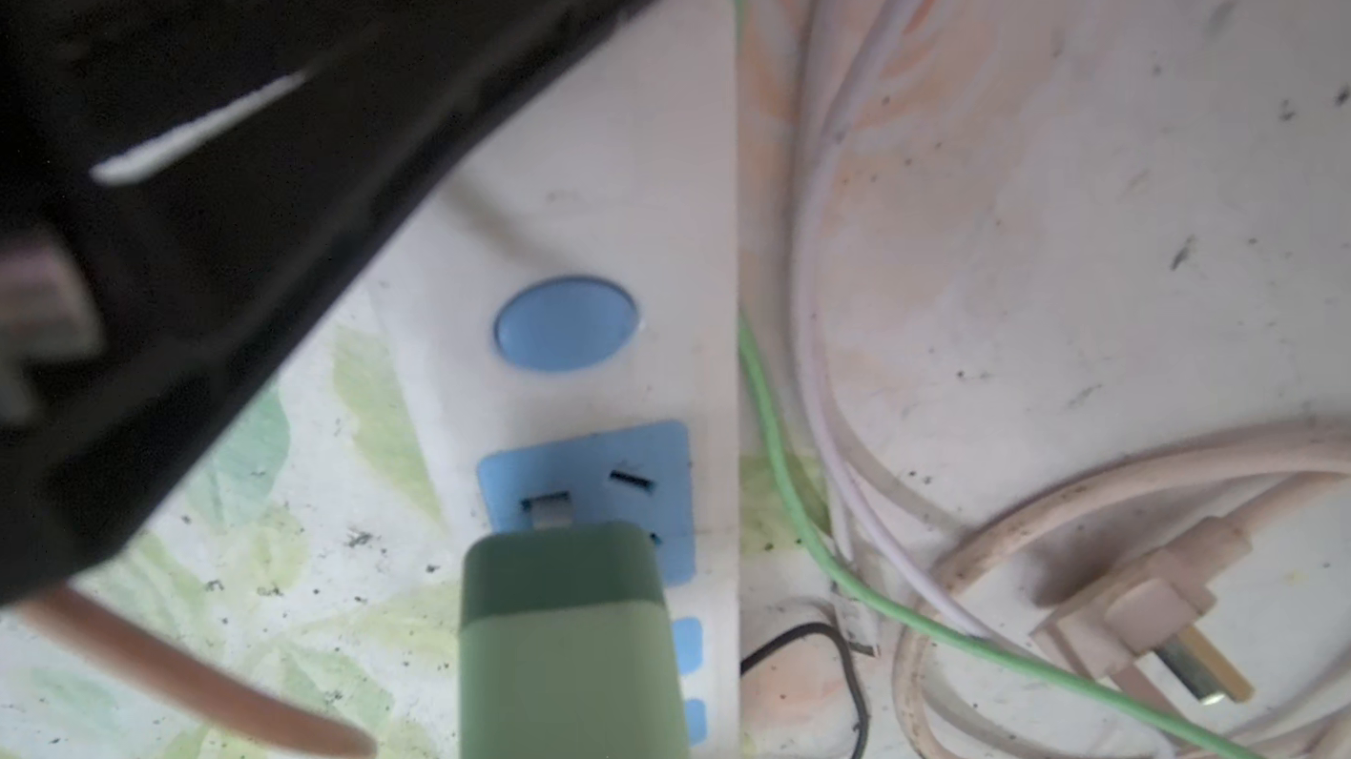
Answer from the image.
For a two-finger grasp, how wide is the round blue button?
-> 0.5 inches.
The round blue button — real length?
A: 7.5 inches
B: 1.7 inches
C: 0.8 inches
D: 3.6 inches
-> C
I'd like the distance from the camera to the round blue button.
A: 3.5 inches
B: 2.0 inches
-> A
